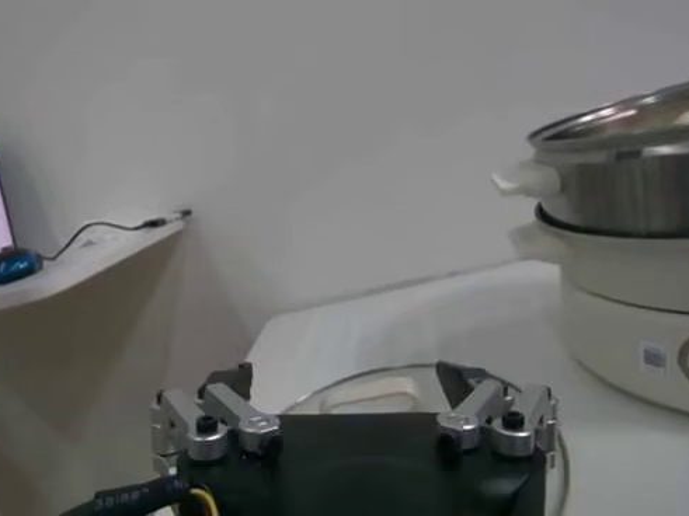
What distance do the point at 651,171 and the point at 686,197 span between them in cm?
2.5

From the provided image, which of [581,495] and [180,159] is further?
[180,159]

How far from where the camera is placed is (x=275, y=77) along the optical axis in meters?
0.717

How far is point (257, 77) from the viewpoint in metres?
0.719

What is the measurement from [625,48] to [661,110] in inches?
9.11

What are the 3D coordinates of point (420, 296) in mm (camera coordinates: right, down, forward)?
(116, 60, 719)

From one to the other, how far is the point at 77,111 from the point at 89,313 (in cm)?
37.1

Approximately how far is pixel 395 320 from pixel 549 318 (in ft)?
0.660

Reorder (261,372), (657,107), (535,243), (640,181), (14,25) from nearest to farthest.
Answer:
1. (640,181)
2. (535,243)
3. (657,107)
4. (261,372)
5. (14,25)

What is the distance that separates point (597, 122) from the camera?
49.5 cm

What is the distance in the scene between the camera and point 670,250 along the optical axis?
31.2cm

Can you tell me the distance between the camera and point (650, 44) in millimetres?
658

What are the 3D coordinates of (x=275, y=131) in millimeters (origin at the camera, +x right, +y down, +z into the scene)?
(-112, -204, 738)

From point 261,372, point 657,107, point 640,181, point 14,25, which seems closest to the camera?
point 640,181

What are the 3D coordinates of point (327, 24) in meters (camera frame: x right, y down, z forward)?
(-0.026, -0.349, 0.690)

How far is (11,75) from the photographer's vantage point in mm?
757

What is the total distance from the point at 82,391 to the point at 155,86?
62.1 centimetres

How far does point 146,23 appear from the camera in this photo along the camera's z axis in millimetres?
713

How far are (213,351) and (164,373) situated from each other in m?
0.118

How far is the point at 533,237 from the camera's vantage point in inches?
16.83

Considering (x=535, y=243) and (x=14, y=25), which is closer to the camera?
(x=535, y=243)

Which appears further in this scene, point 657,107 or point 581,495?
point 657,107

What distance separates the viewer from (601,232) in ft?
1.164
